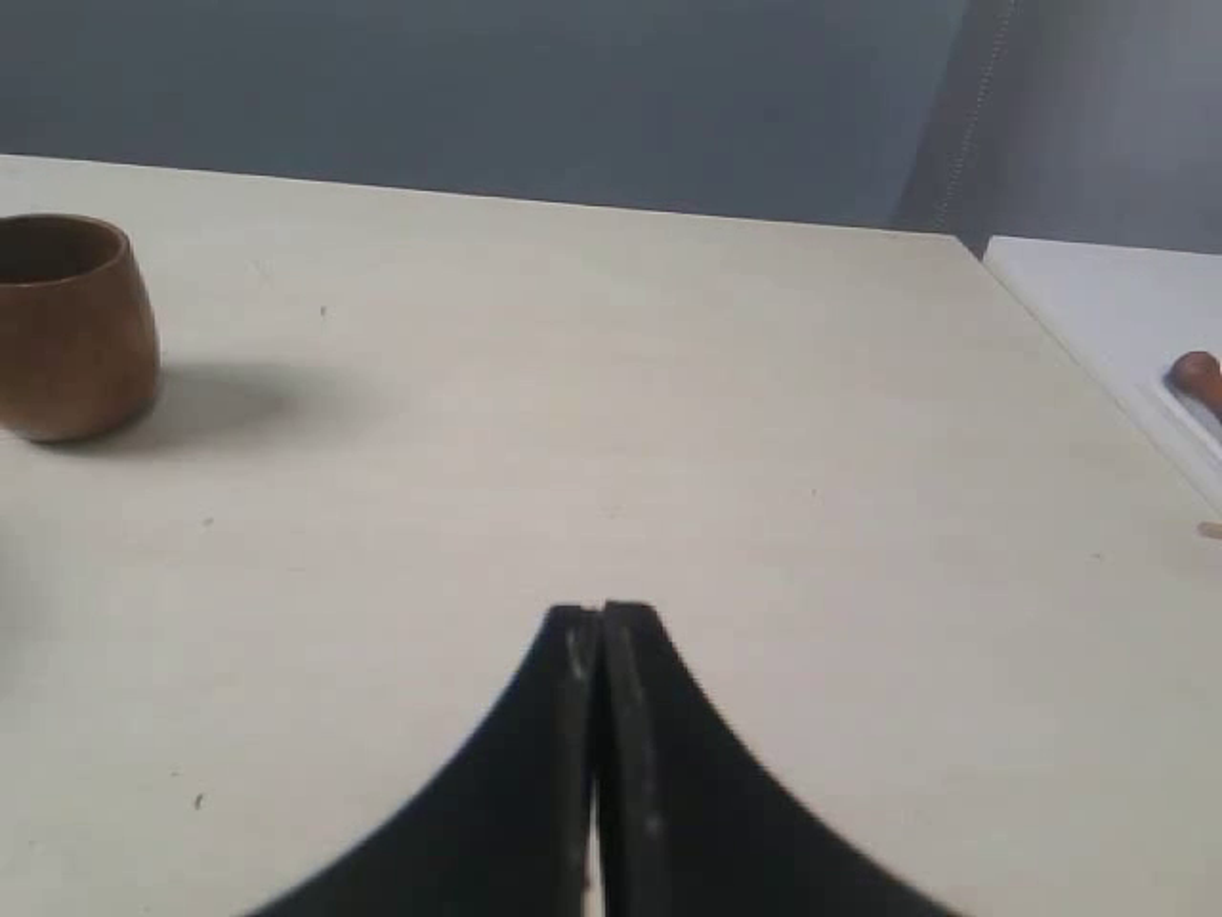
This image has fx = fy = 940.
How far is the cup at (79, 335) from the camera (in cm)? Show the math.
Physical size ≈ 9.3 cm
Edge pixels: (79, 216), (79, 438)
Apparent size = 438 - 216 = 222 px
Distance from the camera = focal length · physical size / apparent size = 940 · 9.3 / 222 = 39.4 cm
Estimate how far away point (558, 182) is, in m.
0.912
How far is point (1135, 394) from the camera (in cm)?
53.1
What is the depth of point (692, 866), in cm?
6.5
